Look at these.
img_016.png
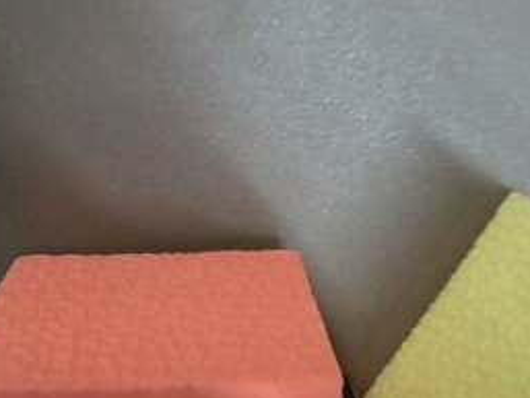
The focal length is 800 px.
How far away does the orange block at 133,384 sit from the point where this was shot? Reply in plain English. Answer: I'd say 0.114 m.
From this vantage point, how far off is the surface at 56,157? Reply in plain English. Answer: 0.161 m.
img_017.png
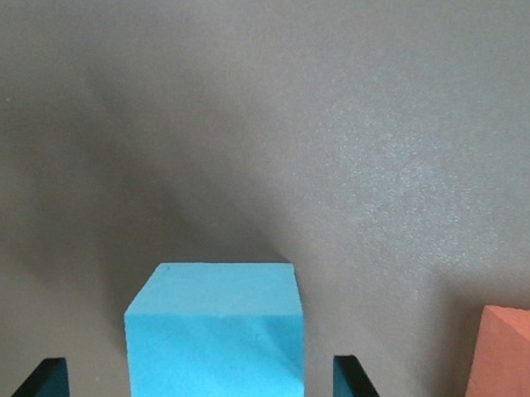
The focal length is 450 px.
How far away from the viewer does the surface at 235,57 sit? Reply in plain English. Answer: It's about 0.188 m away.
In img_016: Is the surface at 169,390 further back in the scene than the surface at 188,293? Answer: no
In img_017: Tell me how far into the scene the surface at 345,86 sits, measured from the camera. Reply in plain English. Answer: The depth is 0.190 m.
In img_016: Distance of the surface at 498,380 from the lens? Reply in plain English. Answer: Maybe 0.147 m.
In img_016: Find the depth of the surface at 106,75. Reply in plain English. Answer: 0.158 m or so.
